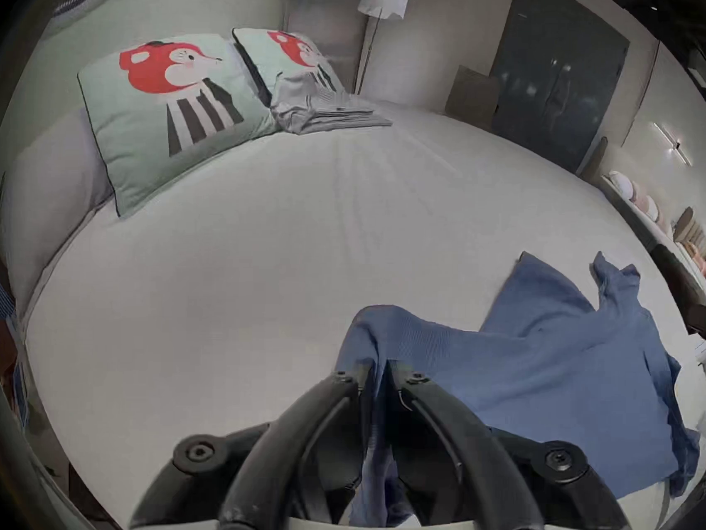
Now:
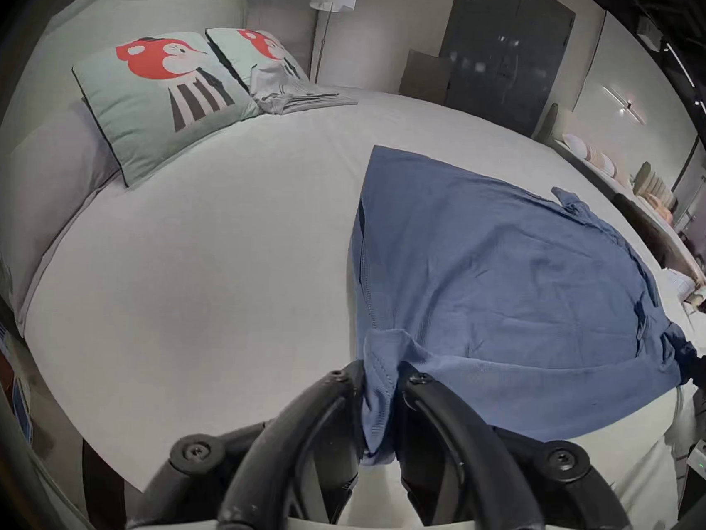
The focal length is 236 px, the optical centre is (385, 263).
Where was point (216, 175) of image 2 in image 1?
[196, 223]
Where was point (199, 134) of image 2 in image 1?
[199, 157]
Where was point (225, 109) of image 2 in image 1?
[232, 128]
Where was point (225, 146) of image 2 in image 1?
[221, 177]
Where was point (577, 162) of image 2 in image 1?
[621, 203]
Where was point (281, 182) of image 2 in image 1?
[258, 249]
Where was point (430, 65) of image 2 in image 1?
[480, 84]
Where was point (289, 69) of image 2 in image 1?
[323, 78]
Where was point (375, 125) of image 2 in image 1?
[402, 159]
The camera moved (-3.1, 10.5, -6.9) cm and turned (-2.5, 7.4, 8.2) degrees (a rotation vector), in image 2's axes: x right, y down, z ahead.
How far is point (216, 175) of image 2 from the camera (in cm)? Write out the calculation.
Same point in image 1: (196, 223)
Lens distortion: too large to triangulate
Depth by eye ≈ 27.3 cm
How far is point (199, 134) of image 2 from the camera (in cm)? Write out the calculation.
Same point in image 1: (199, 157)
Lens distortion: too large to triangulate
Depth by eye ≈ 33.0 cm
